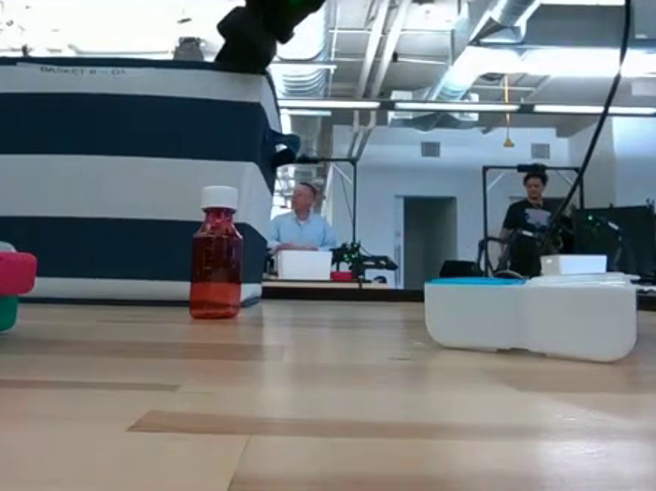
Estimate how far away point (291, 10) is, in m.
0.504
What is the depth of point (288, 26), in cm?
52.2
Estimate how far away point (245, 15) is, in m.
0.469
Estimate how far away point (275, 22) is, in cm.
51.5
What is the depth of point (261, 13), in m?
0.512
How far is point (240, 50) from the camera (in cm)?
47.4
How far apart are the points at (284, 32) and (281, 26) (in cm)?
0.7
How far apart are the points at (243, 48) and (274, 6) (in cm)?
7.0
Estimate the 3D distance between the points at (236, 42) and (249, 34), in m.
0.016
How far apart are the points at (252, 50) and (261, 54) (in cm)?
0.9
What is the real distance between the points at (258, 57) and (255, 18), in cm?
4.4
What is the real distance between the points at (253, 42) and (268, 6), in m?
0.066
